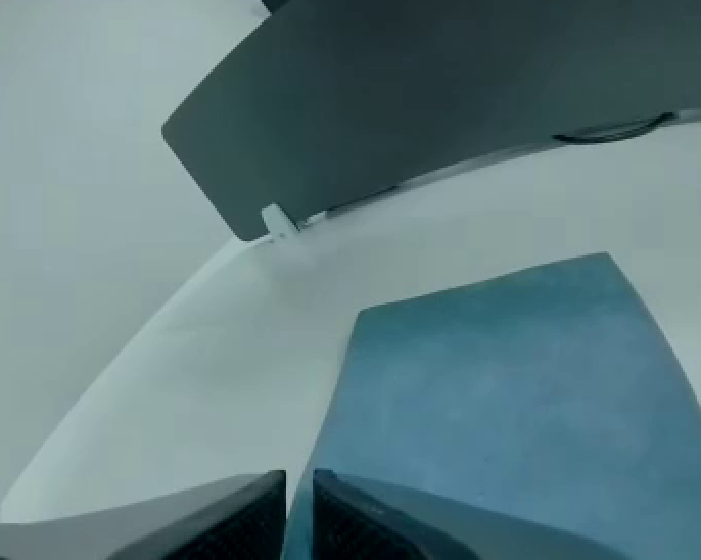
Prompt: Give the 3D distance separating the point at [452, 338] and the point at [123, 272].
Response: Approximately 63.1 cm

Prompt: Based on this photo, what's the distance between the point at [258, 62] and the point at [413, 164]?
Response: Approximately 21.9 cm

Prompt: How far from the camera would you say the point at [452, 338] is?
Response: Approximately 15.0 cm

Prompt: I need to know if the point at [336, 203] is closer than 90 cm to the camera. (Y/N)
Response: Y

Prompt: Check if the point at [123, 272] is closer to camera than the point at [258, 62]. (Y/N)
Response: N

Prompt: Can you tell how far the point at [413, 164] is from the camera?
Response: Approximately 36.1 cm

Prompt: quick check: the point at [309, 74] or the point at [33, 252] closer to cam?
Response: The point at [309, 74]

